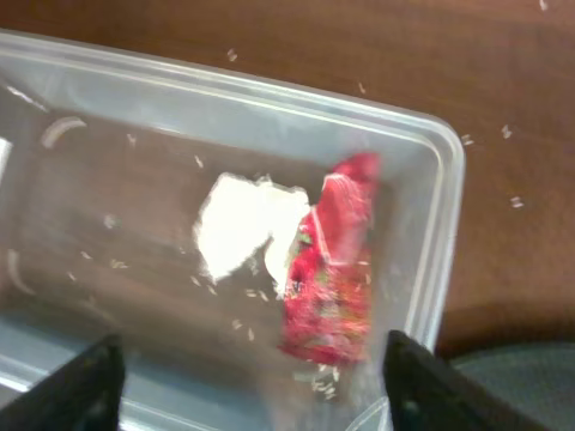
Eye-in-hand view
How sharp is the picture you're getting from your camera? It's rather blurry, with soft edges and little fine detail.
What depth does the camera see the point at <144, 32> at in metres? 0.335 m
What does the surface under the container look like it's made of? It looks like dark brown wood.
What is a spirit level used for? It's used to check whether a surface is perfectly horizontal or vertical.
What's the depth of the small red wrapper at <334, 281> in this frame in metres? 0.288 m
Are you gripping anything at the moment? No, I don't seem to be gripping anything; the dark, blurry tips at the bottom of my view are apart with nothing held between them.
